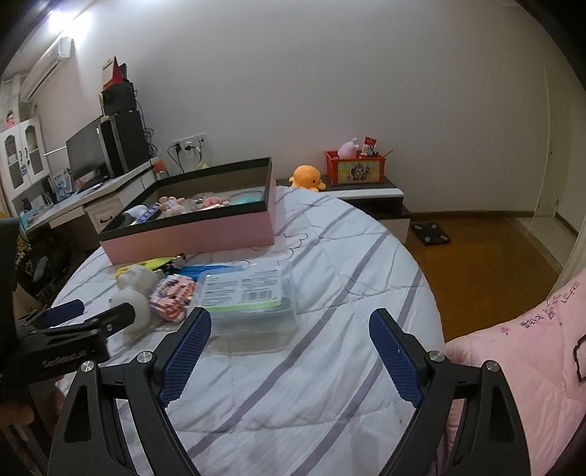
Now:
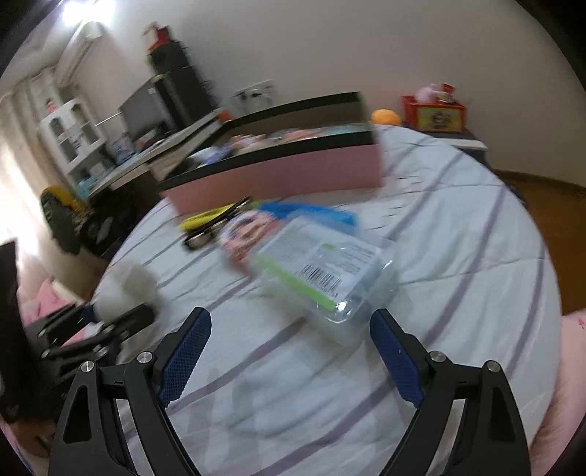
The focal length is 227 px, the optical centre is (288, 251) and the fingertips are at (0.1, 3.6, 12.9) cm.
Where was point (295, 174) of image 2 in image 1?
[204, 236]
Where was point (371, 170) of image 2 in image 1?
[266, 231]
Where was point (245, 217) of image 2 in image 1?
[171, 280]
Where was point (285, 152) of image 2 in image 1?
[198, 218]
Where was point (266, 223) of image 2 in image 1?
[186, 286]
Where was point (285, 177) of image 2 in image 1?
[197, 238]
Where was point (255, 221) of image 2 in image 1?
[177, 284]
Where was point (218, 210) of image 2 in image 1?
[145, 263]
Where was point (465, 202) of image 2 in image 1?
[343, 250]
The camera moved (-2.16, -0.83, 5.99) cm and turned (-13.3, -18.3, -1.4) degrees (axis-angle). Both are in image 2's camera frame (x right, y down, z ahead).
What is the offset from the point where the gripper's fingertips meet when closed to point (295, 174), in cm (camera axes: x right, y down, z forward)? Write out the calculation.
Same point in image 1: (204, 236)
Lens distortion: too large to triangulate
Depth by eye ≈ 21.6 cm
Right of the camera ≈ 0.7 cm
Down from the camera ≈ -7.6 cm
From the fingertips = (right, down, depth) − fingertips = (0.7, -7.6, 21.6) − (0.1, 3.6, 12.9) = (0.6, -11.2, 8.7) cm
Would closing now pinch that exact spot? no
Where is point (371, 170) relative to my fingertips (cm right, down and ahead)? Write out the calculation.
Same point in image 1: (266, 231)
Lens distortion: too large to triangulate
Depth by eye ≈ 19.3 cm
Right of the camera ≈ 7.9 cm
Down from the camera ≈ -7.5 cm
From the fingertips = (right, down, depth) − fingertips = (7.9, -7.5, 19.3) − (0.1, 3.6, 12.9) = (7.8, -11.1, 6.4) cm
Would closing now pinch that exact spot? no
